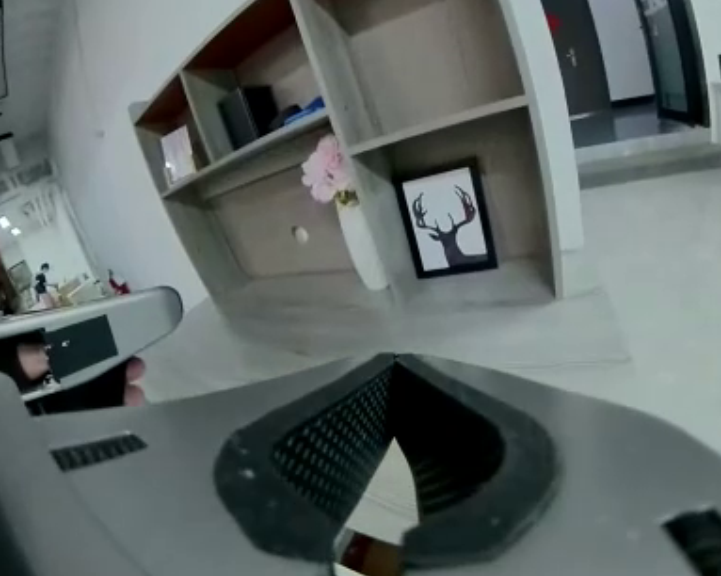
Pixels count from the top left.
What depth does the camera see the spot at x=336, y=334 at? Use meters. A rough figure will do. 0.50 meters.
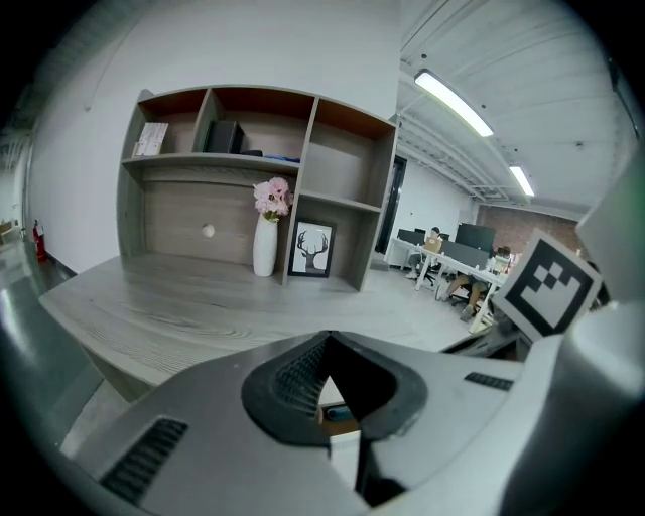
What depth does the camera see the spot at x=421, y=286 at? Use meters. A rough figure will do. 2.77 meters.
